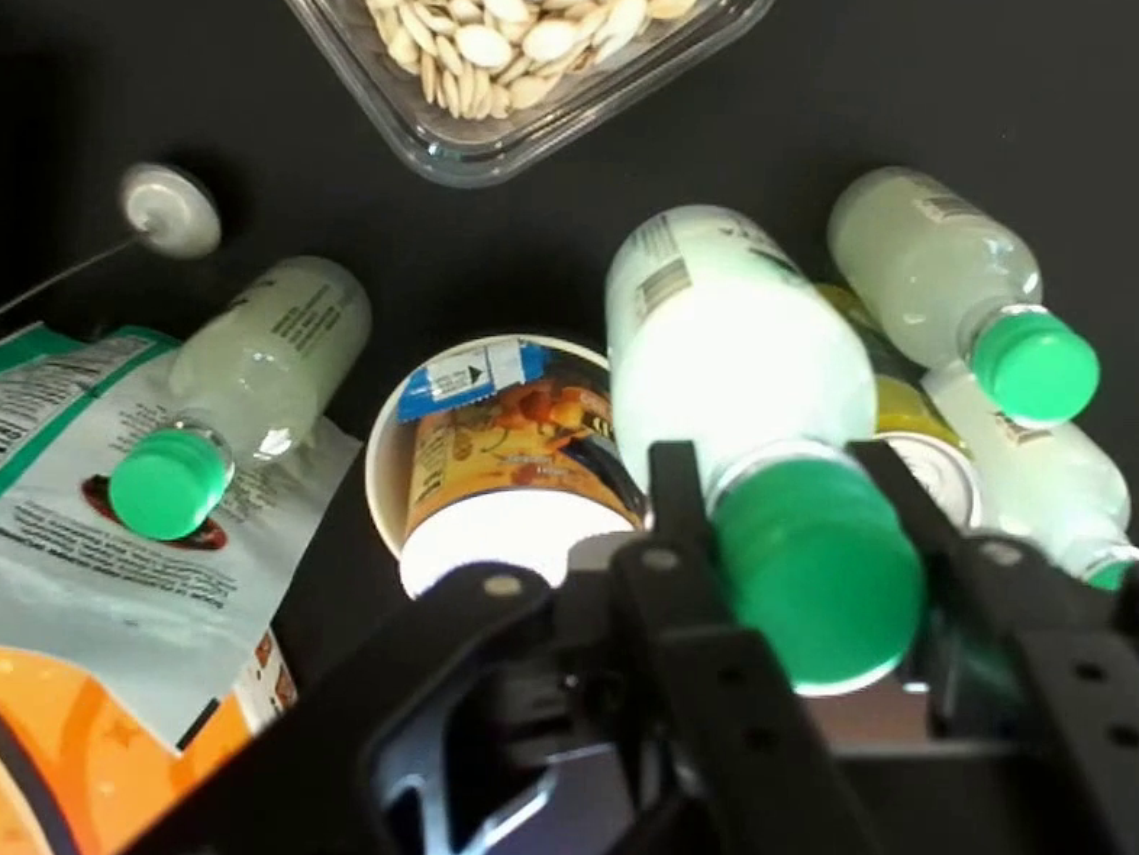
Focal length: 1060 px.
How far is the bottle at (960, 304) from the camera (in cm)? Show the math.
Actual size ≈ 4.7 cm
Endpoints: (920, 365), (1010, 230)
Size in pixels = √((1010 − 920)² + (365 − 230)²) = 162 px
Distance = focal length × actual size / size in pixels = 1060 × 4.7 / 162 = 30.8 cm
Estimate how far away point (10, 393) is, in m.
0.346
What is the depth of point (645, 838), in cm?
8.7
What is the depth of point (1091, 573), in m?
0.317
